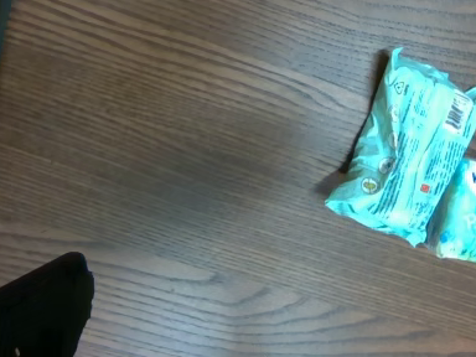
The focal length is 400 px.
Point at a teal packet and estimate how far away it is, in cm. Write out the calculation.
Pixel: (419, 127)
Edge pixels: (373, 229), (442, 72)
Span in pixels = √((442 - 373)² + (229 - 72)²) = 171 px
Actual span ≈ 12.0 cm
Distance from the camera = focal length · actual span / span in pixels = 400 · 12.0 / 171 = 28.1 cm
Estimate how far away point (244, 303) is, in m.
0.312
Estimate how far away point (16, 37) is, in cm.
27.1
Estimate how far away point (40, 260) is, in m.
0.294
